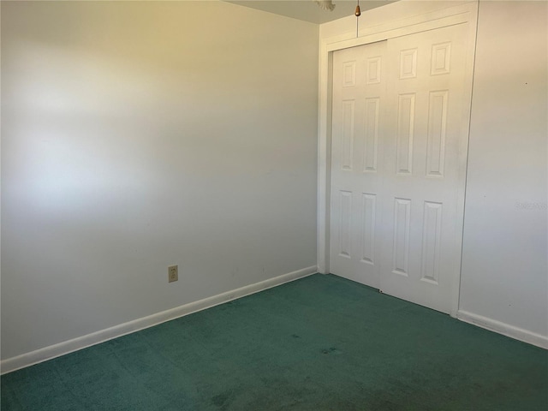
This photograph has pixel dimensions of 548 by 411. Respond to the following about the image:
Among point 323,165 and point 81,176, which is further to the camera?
point 323,165

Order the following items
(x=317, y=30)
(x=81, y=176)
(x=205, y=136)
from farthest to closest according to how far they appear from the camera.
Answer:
(x=317, y=30) → (x=205, y=136) → (x=81, y=176)

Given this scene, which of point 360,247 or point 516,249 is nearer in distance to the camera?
point 516,249

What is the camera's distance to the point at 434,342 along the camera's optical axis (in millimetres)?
2523

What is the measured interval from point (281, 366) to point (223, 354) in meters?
0.36

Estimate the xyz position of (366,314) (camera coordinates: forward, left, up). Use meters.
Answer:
(2.94, -0.65, -0.77)

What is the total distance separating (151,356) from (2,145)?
1386mm

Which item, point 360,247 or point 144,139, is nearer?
point 144,139

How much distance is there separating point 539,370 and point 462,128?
1465 millimetres

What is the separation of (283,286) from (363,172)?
1.15m

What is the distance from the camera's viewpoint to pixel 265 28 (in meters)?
3.16

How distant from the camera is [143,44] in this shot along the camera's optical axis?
255cm

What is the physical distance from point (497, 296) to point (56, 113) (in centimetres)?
284

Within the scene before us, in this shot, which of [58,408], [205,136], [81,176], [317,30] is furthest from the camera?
[317,30]

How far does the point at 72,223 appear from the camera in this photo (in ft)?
7.90

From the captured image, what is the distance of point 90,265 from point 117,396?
0.80 m

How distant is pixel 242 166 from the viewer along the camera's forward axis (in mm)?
3164

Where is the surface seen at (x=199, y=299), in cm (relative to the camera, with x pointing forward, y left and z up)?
(304, 54, -68)

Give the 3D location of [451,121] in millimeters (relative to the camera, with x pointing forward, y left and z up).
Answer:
(2773, -1180, 560)

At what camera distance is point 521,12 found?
7.79 ft

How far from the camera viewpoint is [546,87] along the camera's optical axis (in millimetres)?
2316

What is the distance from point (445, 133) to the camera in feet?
9.25

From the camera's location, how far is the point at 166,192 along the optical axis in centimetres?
277
